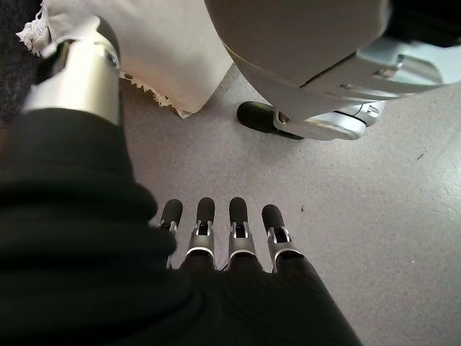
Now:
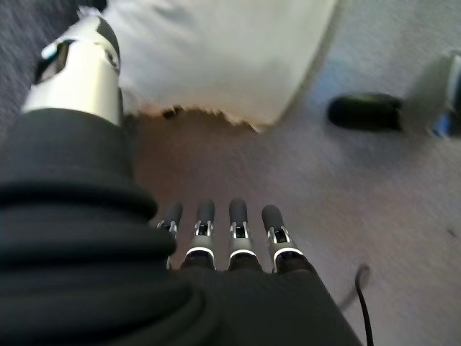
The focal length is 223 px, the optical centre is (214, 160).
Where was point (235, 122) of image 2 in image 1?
[163, 104]
